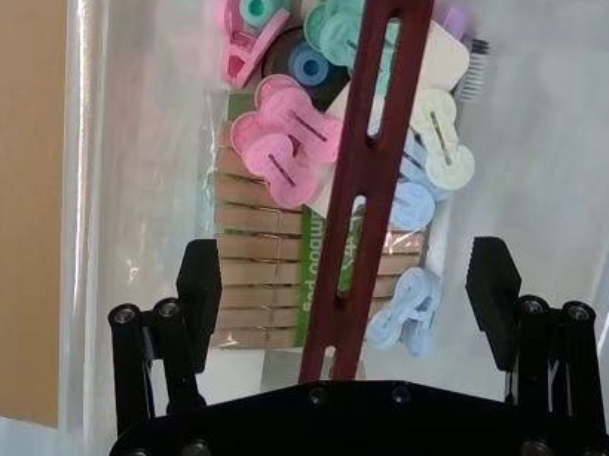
> please estimate depth for pixel (398, 300)
A: 347 millimeters
B: 486 millimeters
C: 248 millimeters
D: 681 millimeters
A
> What's the spatial distance between pixel (339, 69) and pixel (444, 334)?
A: 289 millimeters
B: 180 millimeters
C: 70 millimeters
D: 112 millimeters
B
> From the camera, how far is pixel (202, 184)?
A: 1163 millimeters
B: 773 millimeters
C: 514 millimeters
D: 342 millimeters
D
> pixel (274, 358) further than 710 millimeters from cam
A: Yes
B: No
B
> Estimate the camera's range to pixel (452, 2).
A: 489 millimeters
B: 312 millimeters
C: 764 millimeters
B
> Which of pixel (456, 235) and pixel (339, 69) is at the front, depth-wise?
A: pixel (339, 69)
B: pixel (456, 235)
A
